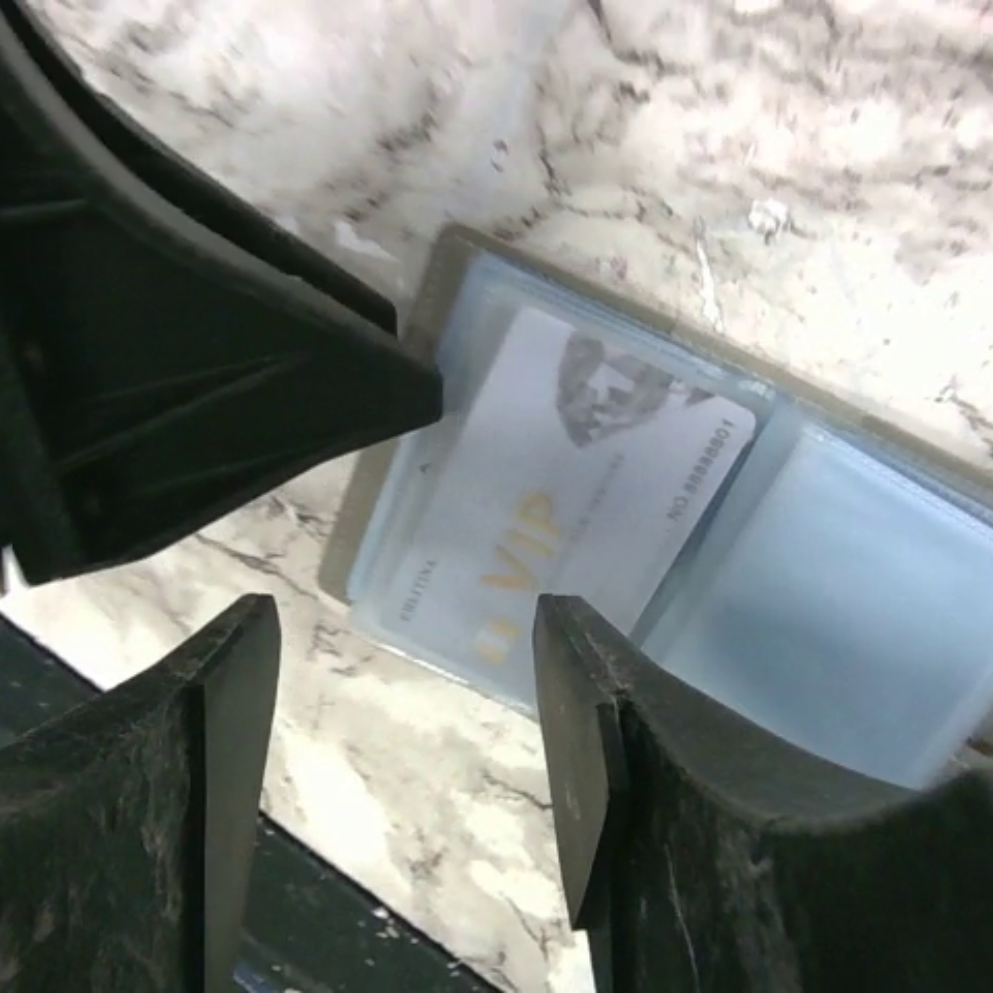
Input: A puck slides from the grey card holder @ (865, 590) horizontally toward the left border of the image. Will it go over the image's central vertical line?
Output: Yes.
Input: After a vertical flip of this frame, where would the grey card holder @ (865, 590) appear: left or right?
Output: Right.
